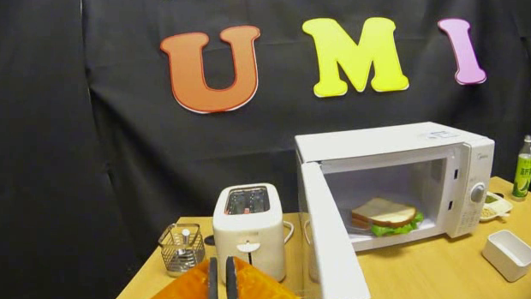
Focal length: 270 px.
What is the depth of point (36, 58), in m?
0.602
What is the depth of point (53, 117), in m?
0.659
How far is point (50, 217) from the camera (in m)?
0.623
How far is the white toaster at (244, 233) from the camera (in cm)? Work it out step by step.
Actual size ≈ 11.6 cm
Opposite edges: (213, 236), (284, 231)
Size in pixels = √((284 - 213)² + (236 - 231)²) = 71 px
Distance = focal length × actual size / size in pixels = 270 × 11.6 / 71 = 44.1 cm
